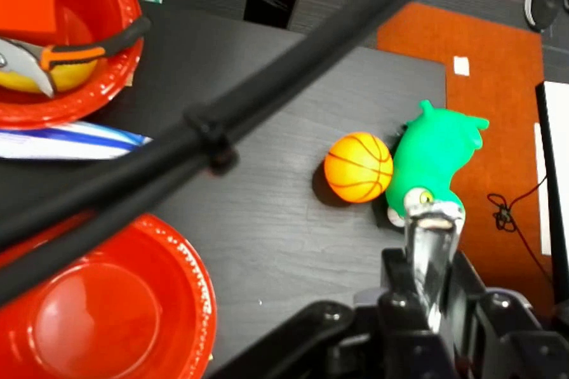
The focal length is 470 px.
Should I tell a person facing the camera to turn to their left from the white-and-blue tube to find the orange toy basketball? yes
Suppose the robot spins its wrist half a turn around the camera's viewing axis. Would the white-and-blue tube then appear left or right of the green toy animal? right
